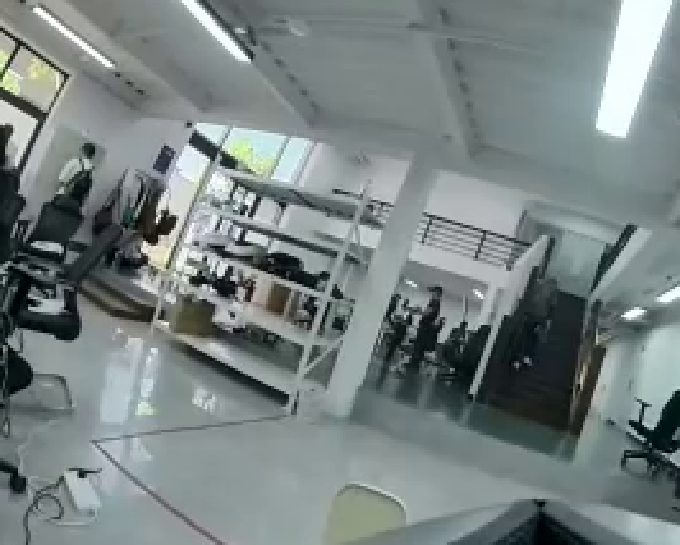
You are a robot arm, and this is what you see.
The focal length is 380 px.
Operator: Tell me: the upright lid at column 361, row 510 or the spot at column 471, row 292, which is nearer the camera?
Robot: Checking the upright lid at column 361, row 510 against the spot at column 471, row 292, the one with less depth is the upright lid at column 361, row 510.
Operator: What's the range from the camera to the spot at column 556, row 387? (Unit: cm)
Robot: The spot at column 556, row 387 lies at roughly 414 centimetres from the camera.
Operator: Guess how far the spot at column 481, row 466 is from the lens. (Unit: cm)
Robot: The spot at column 481, row 466 has a depth from the camera of 290 centimetres.
